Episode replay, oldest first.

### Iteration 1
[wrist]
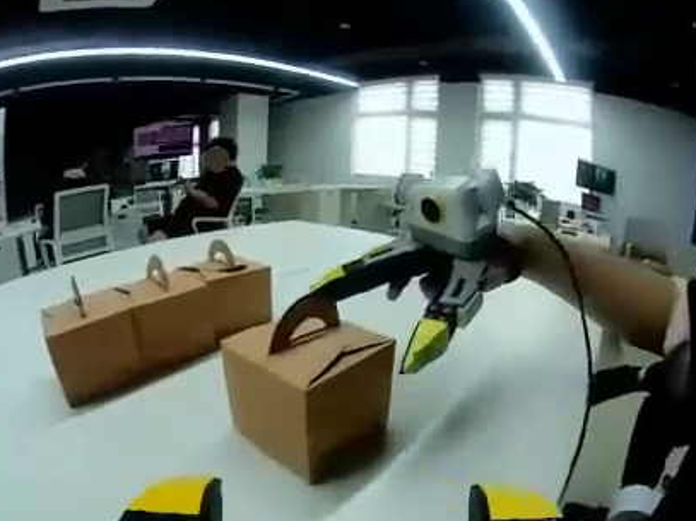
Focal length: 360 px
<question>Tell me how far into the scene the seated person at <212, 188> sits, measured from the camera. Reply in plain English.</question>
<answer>It's 247 centimeters away.</answer>
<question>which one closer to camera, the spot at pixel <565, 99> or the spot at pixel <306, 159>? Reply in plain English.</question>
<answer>The spot at pixel <565, 99> sits closer.</answer>
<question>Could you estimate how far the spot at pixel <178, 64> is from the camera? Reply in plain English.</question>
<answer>It's roughly 397 centimeters from the lens.</answer>
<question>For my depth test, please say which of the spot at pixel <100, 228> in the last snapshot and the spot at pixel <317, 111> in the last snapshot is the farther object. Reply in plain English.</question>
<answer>The spot at pixel <317, 111> in the last snapshot.</answer>

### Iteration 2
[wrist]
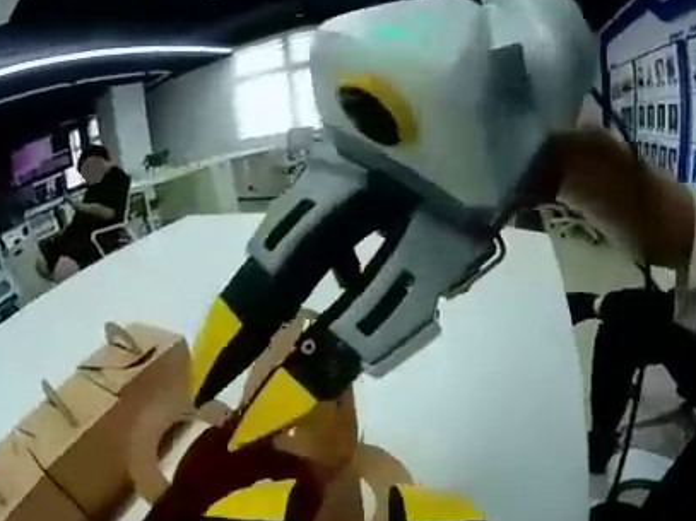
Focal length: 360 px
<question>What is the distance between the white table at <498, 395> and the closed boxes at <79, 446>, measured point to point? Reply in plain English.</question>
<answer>~39 centimeters</answer>
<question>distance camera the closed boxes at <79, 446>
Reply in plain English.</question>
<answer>The closed boxes at <79, 446> sits about 20 centimeters away.</answer>

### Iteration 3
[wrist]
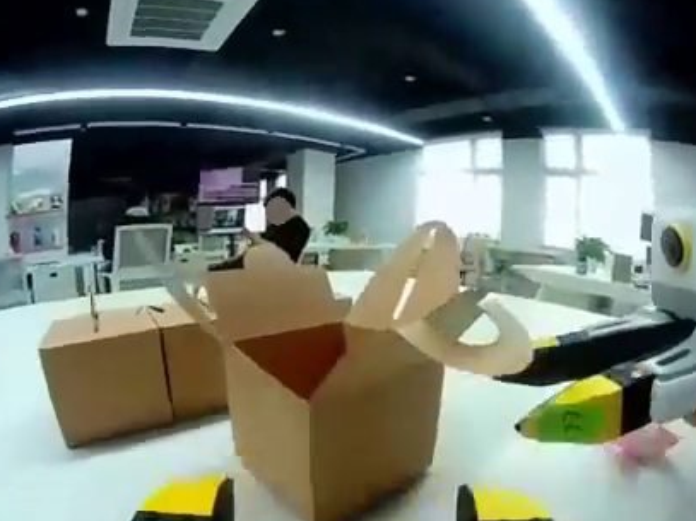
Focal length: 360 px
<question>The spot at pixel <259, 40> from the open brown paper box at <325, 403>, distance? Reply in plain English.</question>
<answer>Roughly 306 centimeters in a straight line.</answer>
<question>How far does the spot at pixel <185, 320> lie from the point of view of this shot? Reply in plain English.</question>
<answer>That's 26 centimeters.</answer>

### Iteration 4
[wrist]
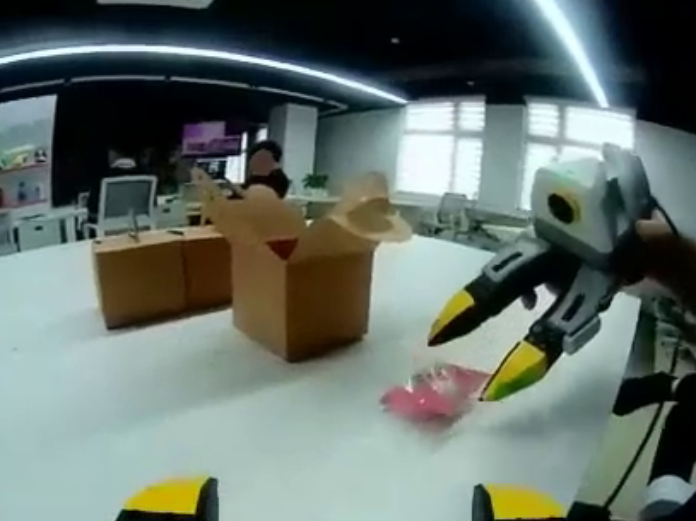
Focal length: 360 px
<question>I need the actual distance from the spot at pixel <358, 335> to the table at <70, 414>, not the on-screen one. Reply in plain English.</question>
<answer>Best guess: 25 centimeters.</answer>
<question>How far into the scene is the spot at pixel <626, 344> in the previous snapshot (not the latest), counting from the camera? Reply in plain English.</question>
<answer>Depth: 17 centimeters.</answer>
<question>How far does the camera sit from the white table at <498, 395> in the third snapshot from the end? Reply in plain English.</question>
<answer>Roughly 33 centimeters from the viewpoint.</answer>
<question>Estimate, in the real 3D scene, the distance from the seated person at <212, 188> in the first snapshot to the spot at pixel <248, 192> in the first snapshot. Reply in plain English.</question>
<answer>Around 127 centimeters, point to point.</answer>
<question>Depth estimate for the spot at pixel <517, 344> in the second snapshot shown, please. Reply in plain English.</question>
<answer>I'd estimate 40 centimeters.</answer>
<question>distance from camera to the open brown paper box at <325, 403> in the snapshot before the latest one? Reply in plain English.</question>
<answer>Close to 14 centimeters.</answer>
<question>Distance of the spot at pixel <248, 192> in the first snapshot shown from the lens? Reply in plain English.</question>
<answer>I'd say 373 centimeters.</answer>
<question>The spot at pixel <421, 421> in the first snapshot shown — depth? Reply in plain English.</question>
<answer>Depth: 29 centimeters.</answer>
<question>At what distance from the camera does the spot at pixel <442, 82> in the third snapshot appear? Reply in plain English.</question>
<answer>Roughly 326 centimeters.</answer>
